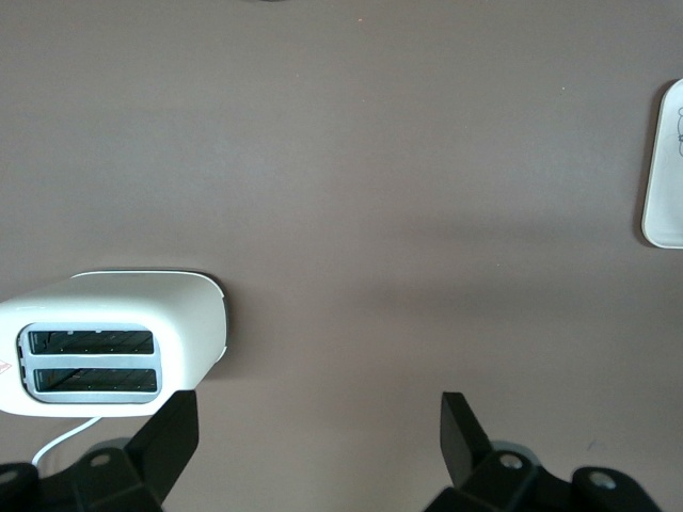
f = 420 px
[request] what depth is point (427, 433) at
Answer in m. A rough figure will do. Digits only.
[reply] 0.61
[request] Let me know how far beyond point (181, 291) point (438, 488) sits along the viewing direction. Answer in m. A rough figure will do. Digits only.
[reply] 0.14
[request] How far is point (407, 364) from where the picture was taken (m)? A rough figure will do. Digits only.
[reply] 0.60
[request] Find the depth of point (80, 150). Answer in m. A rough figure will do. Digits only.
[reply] 0.55
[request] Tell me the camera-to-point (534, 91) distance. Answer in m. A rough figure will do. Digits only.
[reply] 0.54
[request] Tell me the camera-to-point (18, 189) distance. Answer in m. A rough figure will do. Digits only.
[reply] 0.55
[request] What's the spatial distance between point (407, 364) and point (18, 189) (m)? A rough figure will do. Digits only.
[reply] 0.59
